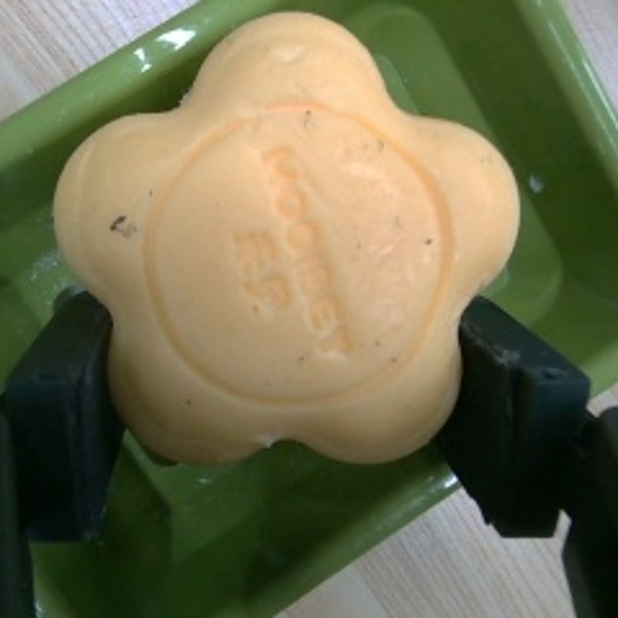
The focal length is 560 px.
Not the length, the width: how wide is the yellow flower-shaped soap bar?
[A] 7.2 centimetres
[B] 3.5 centimetres
[C] 5.1 centimetres
[D] 2.5 centimetres
Answer: [C]
Quick one: depth of the green dish?
[A] 10.7 centimetres
[B] 5.7 centimetres
Answer: [A]
How far does the yellow flower-shaped soap bar lie from the point of view of this shot?
[A] 5.5 centimetres
[B] 9.5 centimetres
Answer: [A]
